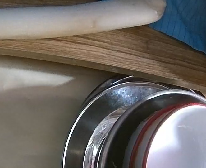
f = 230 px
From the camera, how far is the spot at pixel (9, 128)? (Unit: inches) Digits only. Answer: 7.2
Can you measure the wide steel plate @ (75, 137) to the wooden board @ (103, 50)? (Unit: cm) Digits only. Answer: 6.5
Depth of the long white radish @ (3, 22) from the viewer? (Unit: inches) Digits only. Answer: 5.1
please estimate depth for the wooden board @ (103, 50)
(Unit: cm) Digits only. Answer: 16.3
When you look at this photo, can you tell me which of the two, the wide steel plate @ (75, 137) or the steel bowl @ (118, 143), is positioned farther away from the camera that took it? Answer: wide steel plate
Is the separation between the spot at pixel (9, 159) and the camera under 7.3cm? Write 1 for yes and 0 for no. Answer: 0
